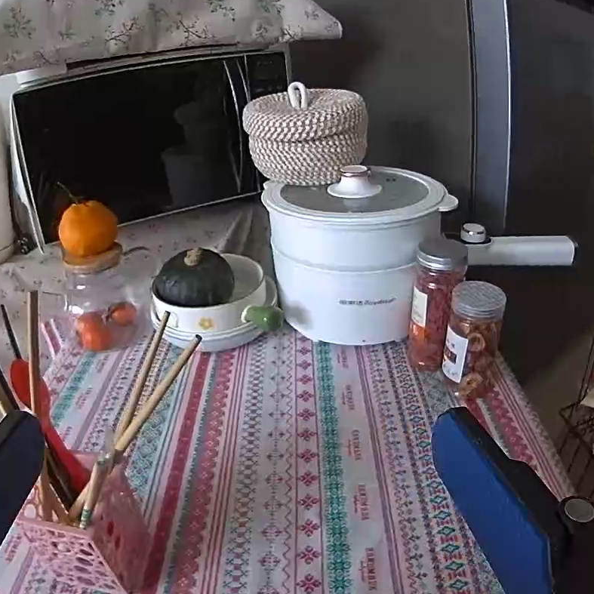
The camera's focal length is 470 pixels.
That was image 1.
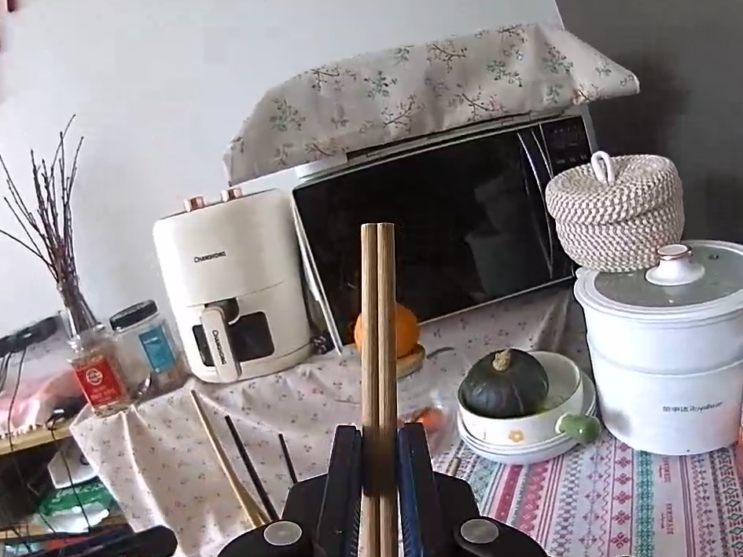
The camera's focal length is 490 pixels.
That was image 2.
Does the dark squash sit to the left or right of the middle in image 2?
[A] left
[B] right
B
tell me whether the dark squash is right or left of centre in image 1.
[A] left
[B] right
A
